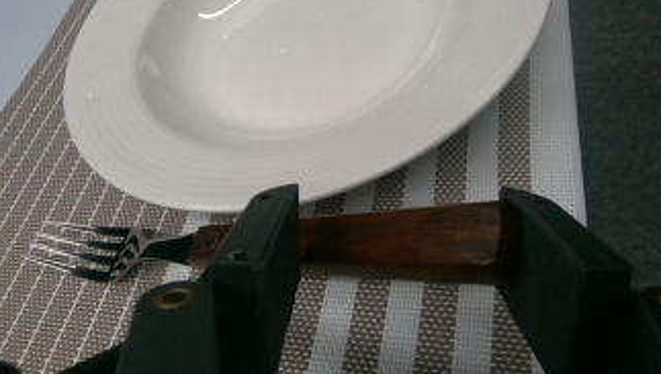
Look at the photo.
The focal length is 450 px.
Prompt: Looking at this photo, what's the depth of the fork @ (x=105, y=248) in metres?
Response: 0.193m or so.

Prompt: Next, the distance between the fork @ (x=105, y=248) and point (x=633, y=307). I need it in metres.
Response: Just about 0.191m.

Prompt: If I'm looking through this camera, how far away is the plate @ (x=307, y=54) in metres?
Response: Estimated at 0.214m.

